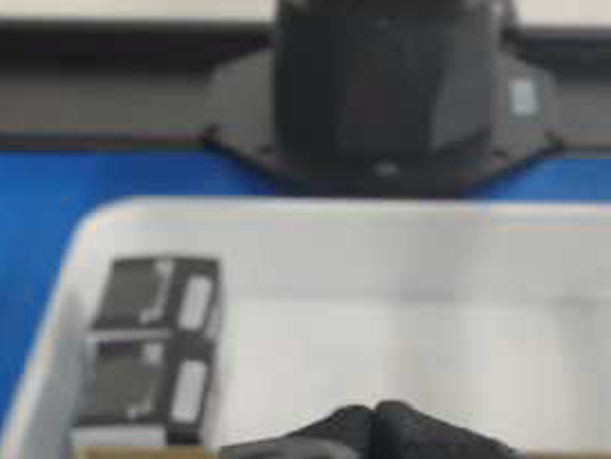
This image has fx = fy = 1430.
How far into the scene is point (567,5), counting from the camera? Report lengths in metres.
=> 1.614 m
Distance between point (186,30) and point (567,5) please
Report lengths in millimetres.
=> 783 mm
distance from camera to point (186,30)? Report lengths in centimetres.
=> 93.6 cm
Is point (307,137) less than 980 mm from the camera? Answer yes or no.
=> Yes
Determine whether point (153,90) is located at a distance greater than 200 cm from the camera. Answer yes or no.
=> No
